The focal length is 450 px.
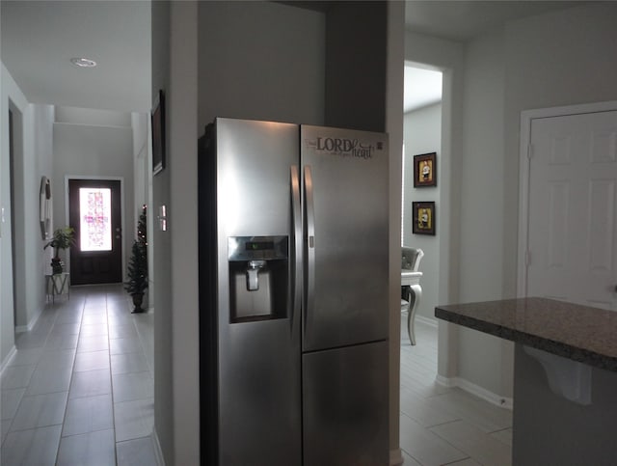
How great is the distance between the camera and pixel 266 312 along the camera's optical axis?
213cm

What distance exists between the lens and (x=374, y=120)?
8.08 ft

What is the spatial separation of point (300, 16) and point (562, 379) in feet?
7.88

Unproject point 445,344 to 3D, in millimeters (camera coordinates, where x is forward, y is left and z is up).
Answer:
(3676, -1129, -919)

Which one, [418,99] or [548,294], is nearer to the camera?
[548,294]

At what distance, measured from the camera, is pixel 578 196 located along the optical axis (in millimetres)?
3031

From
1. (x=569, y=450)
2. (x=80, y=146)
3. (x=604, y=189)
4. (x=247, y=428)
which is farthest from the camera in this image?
(x=80, y=146)

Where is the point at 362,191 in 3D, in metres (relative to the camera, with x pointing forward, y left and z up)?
(2.24, -0.27, 0.21)

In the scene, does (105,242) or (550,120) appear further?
(105,242)

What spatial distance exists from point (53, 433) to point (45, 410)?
0.42 m

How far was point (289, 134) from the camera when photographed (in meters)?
2.06

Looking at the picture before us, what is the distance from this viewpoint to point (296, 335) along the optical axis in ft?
6.86

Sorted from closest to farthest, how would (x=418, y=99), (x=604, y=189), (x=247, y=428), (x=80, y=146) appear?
1. (x=247, y=428)
2. (x=604, y=189)
3. (x=418, y=99)
4. (x=80, y=146)

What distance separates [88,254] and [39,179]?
2853 millimetres

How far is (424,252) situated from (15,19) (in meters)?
4.91

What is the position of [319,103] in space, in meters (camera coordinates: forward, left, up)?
(2.84, -0.07, 0.82)

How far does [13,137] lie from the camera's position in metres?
5.19

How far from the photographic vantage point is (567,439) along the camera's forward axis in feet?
4.38

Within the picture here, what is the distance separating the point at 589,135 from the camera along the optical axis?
117 inches

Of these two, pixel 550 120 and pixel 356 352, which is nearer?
pixel 356 352

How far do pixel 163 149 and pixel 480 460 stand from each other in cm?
243

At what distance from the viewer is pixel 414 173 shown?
6.09 m

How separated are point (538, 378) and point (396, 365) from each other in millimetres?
1115
